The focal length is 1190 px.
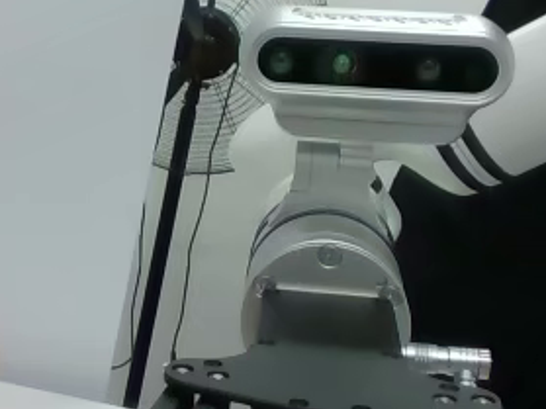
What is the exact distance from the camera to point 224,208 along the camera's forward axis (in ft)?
7.595

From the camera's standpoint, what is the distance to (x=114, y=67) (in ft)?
2.612

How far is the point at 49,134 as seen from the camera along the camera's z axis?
0.800m

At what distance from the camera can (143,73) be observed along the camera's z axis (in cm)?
79.8

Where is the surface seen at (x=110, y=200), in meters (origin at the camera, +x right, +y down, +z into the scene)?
(-0.111, -0.003, 0.811)

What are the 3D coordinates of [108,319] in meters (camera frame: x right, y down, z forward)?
(-0.114, 0.081, 0.826)

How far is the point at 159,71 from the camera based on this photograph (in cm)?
80.0

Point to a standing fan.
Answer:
[224,53]

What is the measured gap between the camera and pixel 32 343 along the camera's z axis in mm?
823

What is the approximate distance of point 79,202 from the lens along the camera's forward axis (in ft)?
2.656

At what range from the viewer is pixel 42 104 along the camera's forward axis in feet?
2.613
